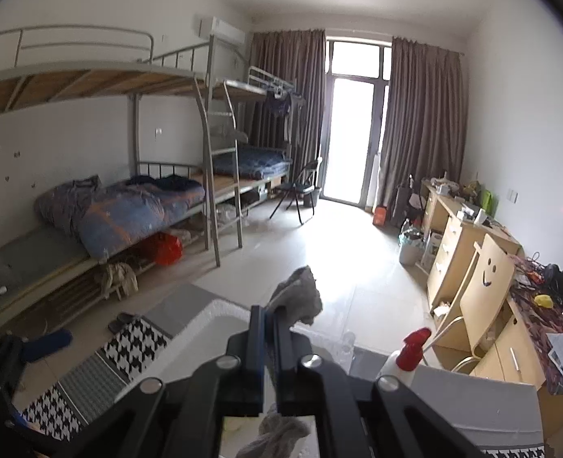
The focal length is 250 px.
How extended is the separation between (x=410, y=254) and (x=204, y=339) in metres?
2.428

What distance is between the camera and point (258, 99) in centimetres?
294.5

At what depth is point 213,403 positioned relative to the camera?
5.6 cm

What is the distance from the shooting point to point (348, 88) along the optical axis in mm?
3229

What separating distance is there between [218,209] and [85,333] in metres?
1.686

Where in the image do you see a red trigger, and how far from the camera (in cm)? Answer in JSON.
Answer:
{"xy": [403, 357], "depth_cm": 22.7}

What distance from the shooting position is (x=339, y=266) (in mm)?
2180

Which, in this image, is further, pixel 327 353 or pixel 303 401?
pixel 327 353

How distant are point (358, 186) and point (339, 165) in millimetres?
427

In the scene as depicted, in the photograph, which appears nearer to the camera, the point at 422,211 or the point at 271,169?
the point at 422,211

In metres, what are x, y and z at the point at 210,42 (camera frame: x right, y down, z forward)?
(-0.525, -1.484, 1.506)

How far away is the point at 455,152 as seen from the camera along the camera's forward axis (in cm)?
274.2

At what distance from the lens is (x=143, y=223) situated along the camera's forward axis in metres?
1.228

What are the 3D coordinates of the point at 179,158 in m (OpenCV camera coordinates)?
(-1.266, -0.907, 2.876)

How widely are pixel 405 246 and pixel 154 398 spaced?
252.9 centimetres

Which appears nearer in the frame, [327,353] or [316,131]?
[327,353]

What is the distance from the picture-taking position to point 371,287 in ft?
6.303

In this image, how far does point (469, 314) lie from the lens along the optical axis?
0.908 meters
